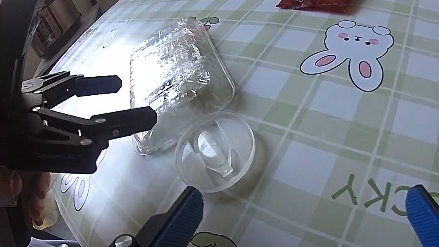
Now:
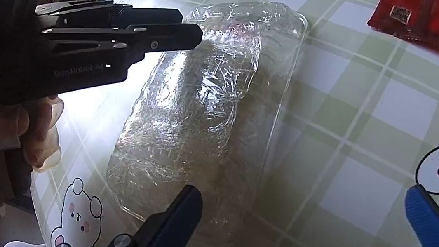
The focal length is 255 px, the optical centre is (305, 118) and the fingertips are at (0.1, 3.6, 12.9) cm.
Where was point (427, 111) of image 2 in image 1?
[309, 39]
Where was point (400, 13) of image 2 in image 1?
out of view
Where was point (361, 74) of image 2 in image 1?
[269, 30]
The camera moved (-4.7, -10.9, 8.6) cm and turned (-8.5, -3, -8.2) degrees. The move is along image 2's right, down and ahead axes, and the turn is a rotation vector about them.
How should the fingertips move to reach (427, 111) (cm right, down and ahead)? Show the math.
Match in image 1: (309, 39)
Lens distortion: large, but it has little effect on this depth
Without the rotation = (309, 39) rotated by (8.5, 3, 8.2) degrees = (338, -3)
Parallax in y = -3 - 111 = -114 px
Pixels from centre = -3 - 118 = -121 px
Depth = (focal length · move down - pixels from centre · move ahead) / parallax = (255 · (-10.9) - (-121) · 8.6) / (-114) = (-2779.5 - (-1040.6)) / (-114) = -1738.9 / (-114) = 15.3 cm
Right of the camera ≈ 8.0 cm
Down from the camera ≈ -0.5 cm
Offset = (right, down, depth) - fingertips = (8.0, -0.5, 15.3) - (0.1, 3.6, 12.9) = (7.9, -4.1, 2.4) cm
Is that point where the fingertips would close? no
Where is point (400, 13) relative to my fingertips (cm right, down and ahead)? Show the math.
Match in image 1: out of view, so can't triangulate
Depth by eye ≈ 18.1 cm
Right of the camera ≈ 7.6 cm
Down from the camera ≈ -8.4 cm
Offset = (right, down, depth) - fingertips = (7.6, -8.4, 18.1) - (0.1, 3.6, 12.9) = (7.5, -12.0, 5.2) cm
Is that point where the fingertips would close? no
